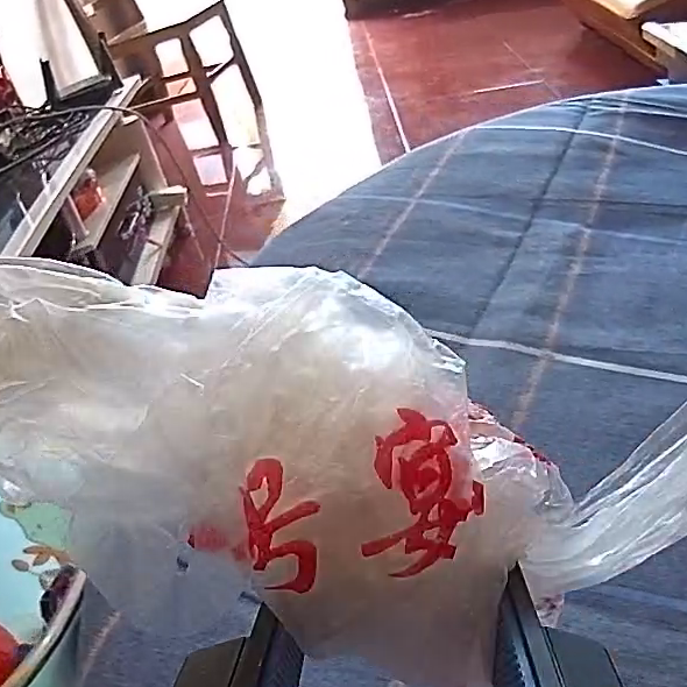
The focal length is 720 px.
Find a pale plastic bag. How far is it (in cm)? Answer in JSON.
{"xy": [281, 437], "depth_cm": 10.0}
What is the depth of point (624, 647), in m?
0.177
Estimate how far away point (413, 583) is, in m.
0.103
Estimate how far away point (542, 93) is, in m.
2.062
